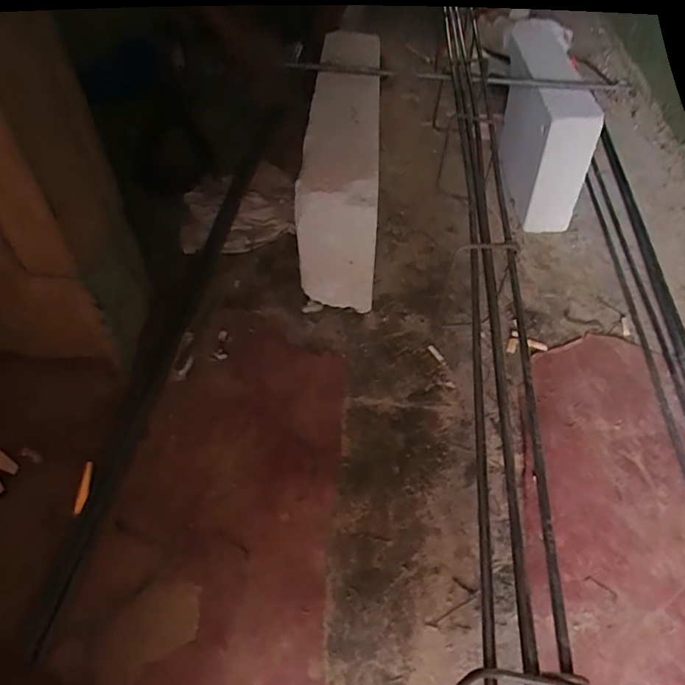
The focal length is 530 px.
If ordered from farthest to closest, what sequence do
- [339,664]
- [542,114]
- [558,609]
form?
1. [542,114]
2. [339,664]
3. [558,609]

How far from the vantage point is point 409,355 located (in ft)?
2.437

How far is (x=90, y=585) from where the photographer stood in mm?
532

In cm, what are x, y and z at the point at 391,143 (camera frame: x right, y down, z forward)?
(9.7, -39.4, 104.4)

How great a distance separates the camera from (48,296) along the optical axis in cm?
57.7

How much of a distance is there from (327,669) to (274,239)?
65.1 centimetres

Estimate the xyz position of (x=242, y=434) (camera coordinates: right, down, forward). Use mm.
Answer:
(-120, 111, 638)

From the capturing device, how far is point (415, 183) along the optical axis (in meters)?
1.125

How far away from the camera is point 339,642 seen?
0.504 m

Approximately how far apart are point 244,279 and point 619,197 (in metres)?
0.728

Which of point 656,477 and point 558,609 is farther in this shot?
point 656,477

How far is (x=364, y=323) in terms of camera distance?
30.37 inches

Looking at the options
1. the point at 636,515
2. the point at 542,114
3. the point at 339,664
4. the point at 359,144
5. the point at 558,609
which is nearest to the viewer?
the point at 558,609

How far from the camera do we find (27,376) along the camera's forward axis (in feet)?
2.266

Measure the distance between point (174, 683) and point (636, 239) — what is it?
3.079 feet

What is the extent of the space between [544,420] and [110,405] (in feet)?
1.942

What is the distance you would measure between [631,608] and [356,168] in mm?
569

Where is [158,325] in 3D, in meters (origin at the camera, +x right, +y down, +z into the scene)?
(-0.257, -0.024, 0.740)

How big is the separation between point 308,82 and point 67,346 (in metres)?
0.638

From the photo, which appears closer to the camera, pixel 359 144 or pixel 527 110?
pixel 359 144

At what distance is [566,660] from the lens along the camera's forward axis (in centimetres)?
31.7

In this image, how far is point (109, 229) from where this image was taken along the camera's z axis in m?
0.632

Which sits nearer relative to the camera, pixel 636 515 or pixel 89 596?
pixel 89 596
